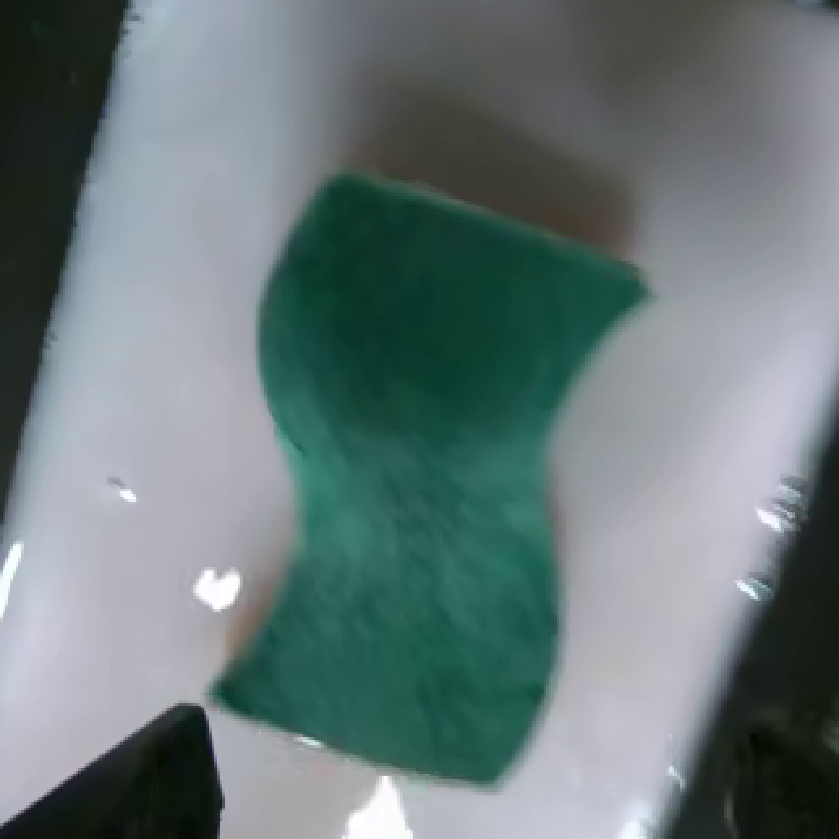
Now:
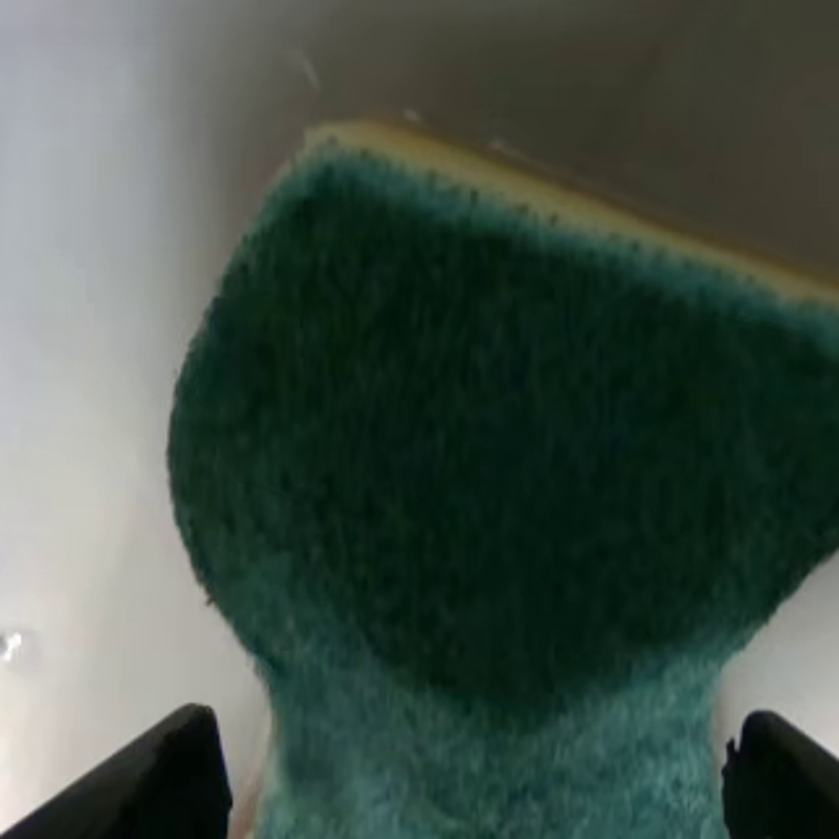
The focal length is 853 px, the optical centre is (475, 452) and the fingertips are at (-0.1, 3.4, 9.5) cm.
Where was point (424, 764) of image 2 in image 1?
[386, 476]
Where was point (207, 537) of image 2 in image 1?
[271, 367]
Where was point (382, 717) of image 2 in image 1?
[359, 451]
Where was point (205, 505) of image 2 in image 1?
[272, 349]
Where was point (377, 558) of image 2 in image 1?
[361, 369]
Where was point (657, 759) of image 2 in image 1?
[510, 503]
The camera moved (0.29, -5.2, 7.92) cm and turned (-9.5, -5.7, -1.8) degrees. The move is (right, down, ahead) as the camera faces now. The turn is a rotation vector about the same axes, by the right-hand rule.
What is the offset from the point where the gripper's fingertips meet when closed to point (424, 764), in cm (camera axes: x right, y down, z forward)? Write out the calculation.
Match in image 1: (386, 476)
Lens distortion: small
Without the rotation = (386, 476) rotated by (9.5, 5.7, 1.8) degrees = (472, 332)
Shift in y = 332 - 764 = -432 px
Pixels from centre = 332 - 452 = -120 px
Depth = (focal length * move down - pixels from centre * move ahead) / shift = (853 * (-5.2) - (-120) * 7.92) / (-432) = (-4435.6 - (-950.4)) / (-432) = -3485.2 / (-432) = 8.1 cm
Right of the camera = (x - centre x) * depth / focal length = (424 - 475) * 8.1 / 853 = -0.5 cm
Down from the camera = (y - centre y) * depth / focal length = (764 - 452) * 8.1 / 853 = 3.0 cm
Offset = (right, down, depth) - fingertips = (-0.5, 3.0, 8.1) - (-0.1, 3.4, 9.5) = (-0.4, -0.4, -1.4) cm
Would the fingertips close on that exact spot? yes
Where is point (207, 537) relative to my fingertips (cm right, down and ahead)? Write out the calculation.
Match in image 1: (271, 367)
Lens distortion: small
Without the rotation = (271, 367) rotated by (9.5, 5.7, 1.8) degrees = (359, 218)
Shift in y = 218 - 537 = -319 px
Pixels from centre = 218 - 452 = -234 px
Depth = (focal length * move down - pixels from centre * move ahead) / shift = (853 * (-5.2) - (-234) * 7.92) / (-319) = (-4435.6 - (-1853.28)) / (-319) = -2582.32 / (-319) = 8.1 cm
Right of the camera = (x - centre x) * depth / focal length = (207 - 475) * 8.1 / 853 = -2.5 cm
Down from the camera = (y - centre y) * depth / focal length = (537 - 452) * 8.1 / 853 = 0.8 cm
Offset = (right, down, depth) - fingertips = (-2.5, 0.8, 8.1) - (-0.1, 3.4, 9.5) = (-2.4, -2.6, -1.4) cm
Would the fingertips close on that exact spot? no
